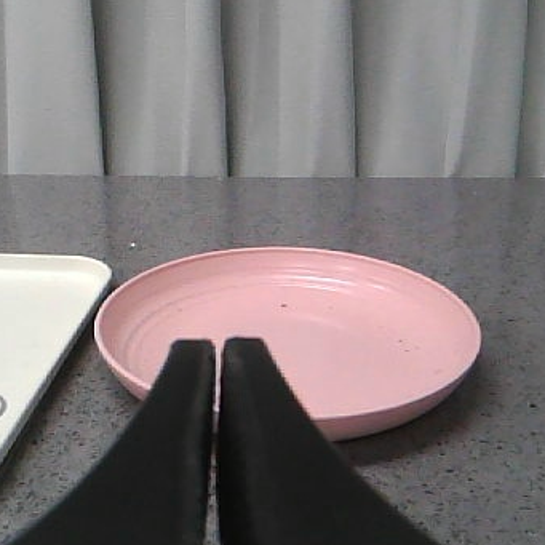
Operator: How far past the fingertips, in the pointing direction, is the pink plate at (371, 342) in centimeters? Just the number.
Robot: 28.1
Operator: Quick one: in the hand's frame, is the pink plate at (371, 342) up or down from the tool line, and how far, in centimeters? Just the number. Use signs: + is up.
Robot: -16.1
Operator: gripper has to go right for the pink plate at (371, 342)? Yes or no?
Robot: Yes.
